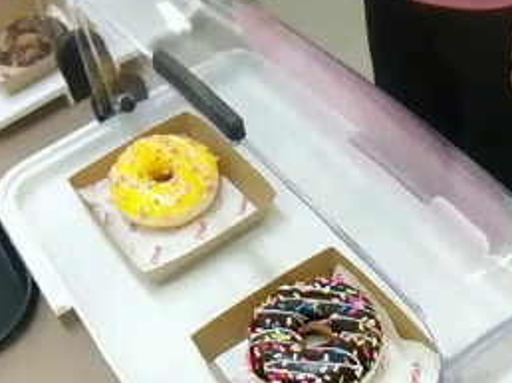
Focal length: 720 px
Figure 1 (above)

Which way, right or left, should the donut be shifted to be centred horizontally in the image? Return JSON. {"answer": "right"}
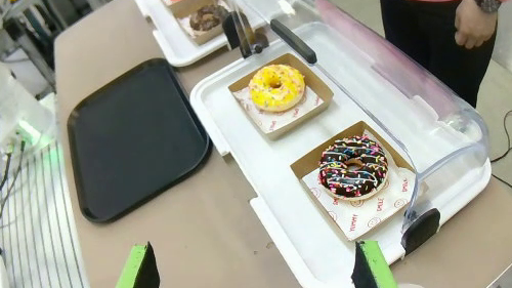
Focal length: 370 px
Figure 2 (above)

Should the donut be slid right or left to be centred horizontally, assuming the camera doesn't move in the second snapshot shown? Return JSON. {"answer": "left"}
